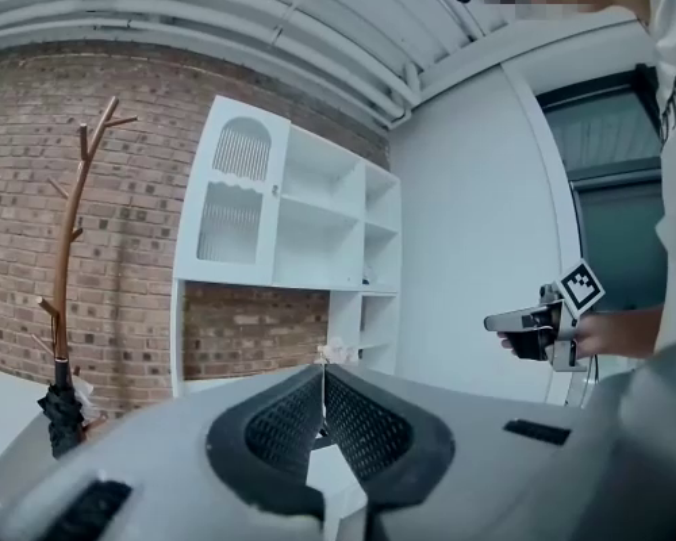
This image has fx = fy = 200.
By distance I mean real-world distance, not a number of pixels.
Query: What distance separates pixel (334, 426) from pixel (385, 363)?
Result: 109.1 cm
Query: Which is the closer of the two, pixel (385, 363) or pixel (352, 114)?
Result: Pixel (385, 363)
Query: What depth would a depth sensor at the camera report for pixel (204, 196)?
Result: 51.1 cm
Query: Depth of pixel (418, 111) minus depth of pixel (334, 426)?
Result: 128.1 cm
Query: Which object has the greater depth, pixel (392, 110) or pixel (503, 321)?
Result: Pixel (392, 110)
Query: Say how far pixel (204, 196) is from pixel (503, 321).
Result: 76.1 cm
